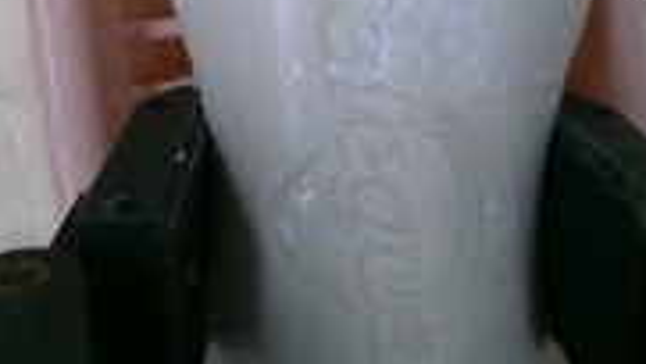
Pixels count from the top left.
How far into the scene is the surface at (123, 273), counting from the camera? Round it.
Answer: 7 centimetres
Estimate how far from the lens the waisted white soap bar at (390, 155) is. Round it.
Answer: 7 centimetres
If I'm looking through this camera, how far away is the surface at (369, 201)? Round it.
Answer: 7 centimetres
how far is it the waisted white soap bar at (390, 155) to the surface at (226, 219)
Round it.
Answer: 2 centimetres
